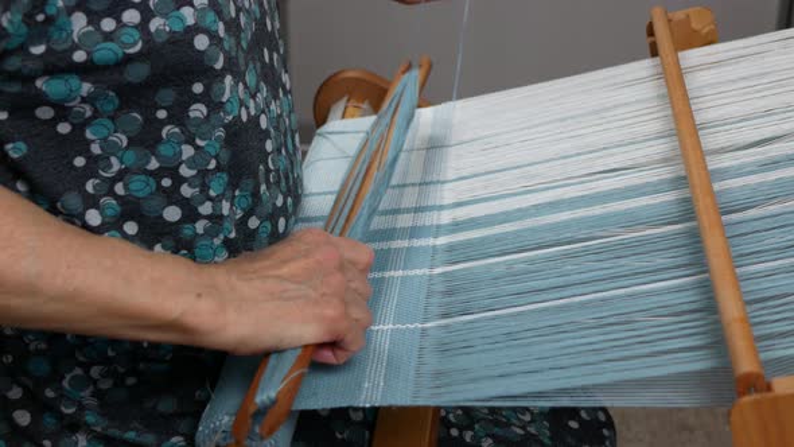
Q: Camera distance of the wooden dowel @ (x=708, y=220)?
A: 108.6 cm.
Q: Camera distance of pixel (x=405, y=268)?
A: 125.6 cm.
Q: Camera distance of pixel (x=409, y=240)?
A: 130.6 cm.
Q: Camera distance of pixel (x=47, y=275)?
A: 93.7 cm.
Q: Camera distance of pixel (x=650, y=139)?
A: 137.6 cm.
